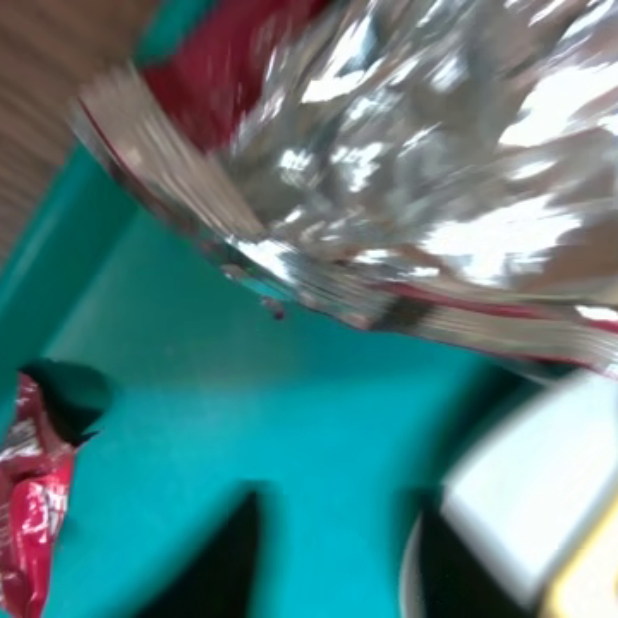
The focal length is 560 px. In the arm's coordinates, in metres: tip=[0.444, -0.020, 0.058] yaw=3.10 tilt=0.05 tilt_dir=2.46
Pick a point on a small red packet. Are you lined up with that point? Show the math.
Small red packet: at (19, 512)
Where the gripper would land: (328, 335)
Offset right in the picture ≈ -0.092 m
Offset up in the picture ≈ -0.056 m
Picture right, in the arm's axes = (cos(yaw), sin(yaw)) = (cos(3.10), sin(3.10)) = (-0.999, 0.042)
Picture up, in the arm's axes = (-sin(yaw), cos(yaw)) = (-0.042, -0.999)
Move = offset right * picture right + offset up * picture up = -0.092 * (-0.999, 0.042) + (-0.056) * (-0.042, -0.999) = (0.094, 0.052) m
New position = tip + move = (0.444, -0.020) + (0.094, 0.052) = (0.538, 0.032) m
Length of the move = sqrt(0.094^2 + 0.052^2) = 0.107 m
Lined up (within 0.02 m)? 0.107 >= 0.02, so no
